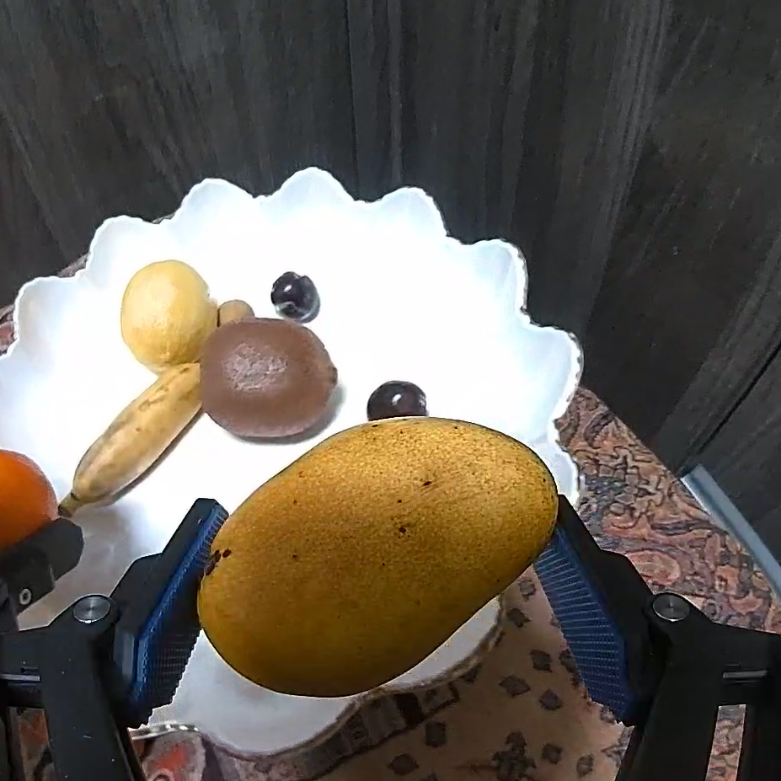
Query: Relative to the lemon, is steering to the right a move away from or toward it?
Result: away from
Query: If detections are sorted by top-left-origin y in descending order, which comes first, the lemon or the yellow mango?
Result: the yellow mango
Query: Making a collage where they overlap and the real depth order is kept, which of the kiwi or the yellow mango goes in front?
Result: the yellow mango
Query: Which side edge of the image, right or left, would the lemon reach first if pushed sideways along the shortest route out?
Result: left
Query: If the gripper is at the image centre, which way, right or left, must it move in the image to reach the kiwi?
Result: left
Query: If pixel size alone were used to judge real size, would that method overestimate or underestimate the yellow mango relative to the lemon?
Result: overestimate
